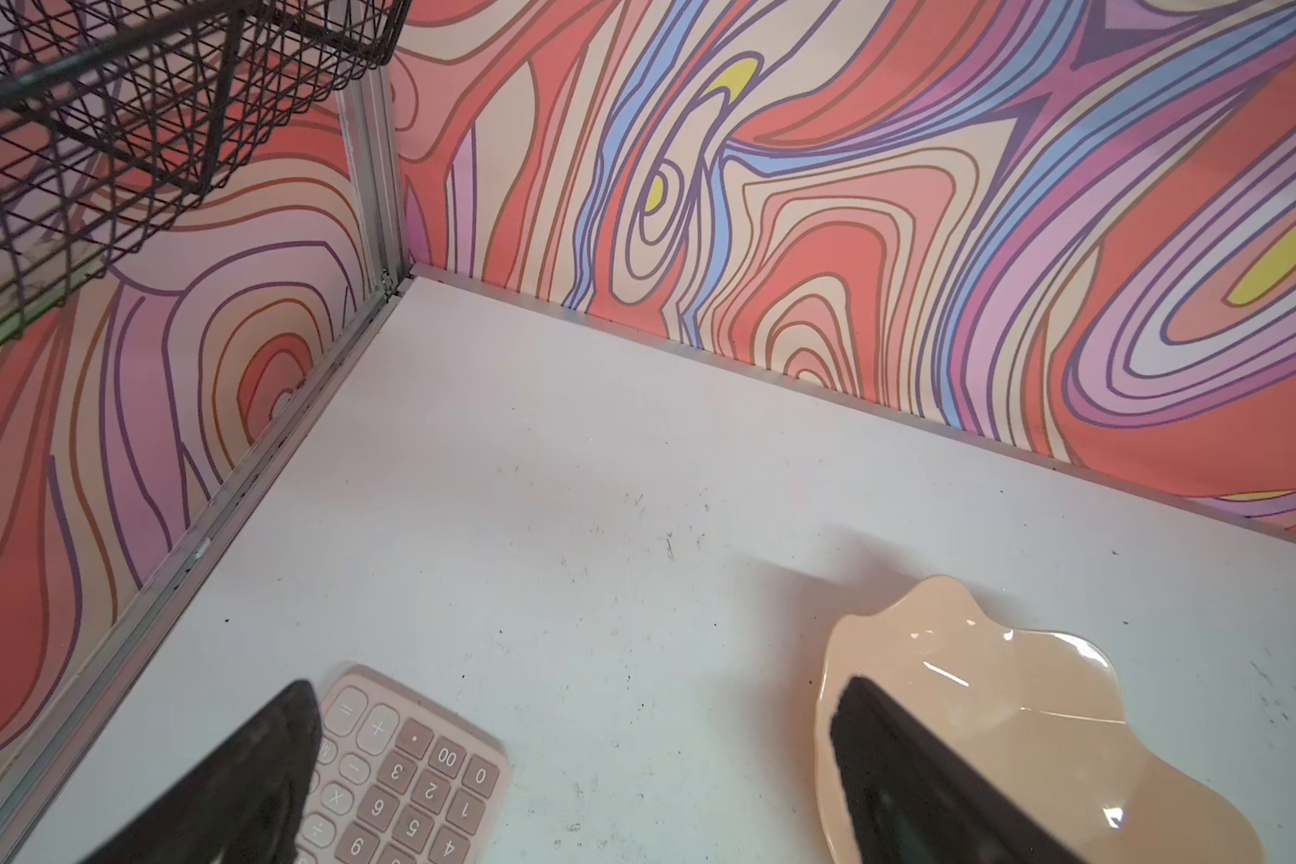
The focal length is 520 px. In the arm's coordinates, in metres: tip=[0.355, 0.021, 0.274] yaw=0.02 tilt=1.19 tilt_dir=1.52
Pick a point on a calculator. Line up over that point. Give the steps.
Calculator: at (410, 778)
Going straight down, the gripper lands at: (489, 841)
Error right in the picture ≈ -0.047 m
Error up in the picture ≈ 0.026 m
Picture right, in the arm's axes = (cos(yaw), sin(yaw)) = (cos(0.02), sin(0.02)) = (1.000, 0.020)
Picture up, in the arm's axes = (-sin(yaw), cos(yaw)) = (-0.020, 1.000)
Move = error right * picture right + error up * picture up = -0.047 * (1.000, 0.020) + 0.026 * (-0.020, 1.000) = (-0.048, 0.025) m
New position = tip + move = (0.355, 0.021) + (-0.048, 0.025) = (0.307, 0.046) m
Distance to move = sqrt((-0.048)^2 + 0.025^2) = 0.054 m
Lined up to begin with (within 0.02 m)? 0.054 >= 0.02, so no
